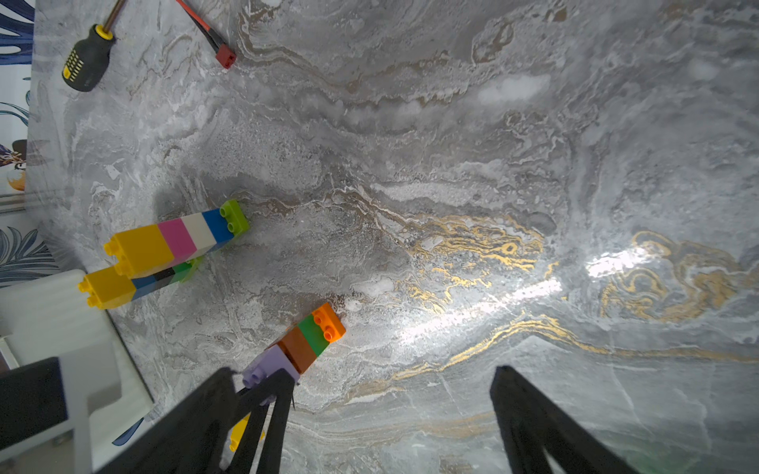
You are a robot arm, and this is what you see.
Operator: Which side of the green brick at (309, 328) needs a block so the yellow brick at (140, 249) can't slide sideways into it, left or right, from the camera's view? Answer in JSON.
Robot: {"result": "left"}
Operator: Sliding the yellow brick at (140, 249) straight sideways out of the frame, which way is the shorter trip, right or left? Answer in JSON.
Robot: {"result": "left"}
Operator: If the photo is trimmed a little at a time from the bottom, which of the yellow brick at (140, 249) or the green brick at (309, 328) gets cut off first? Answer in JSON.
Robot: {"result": "the green brick"}
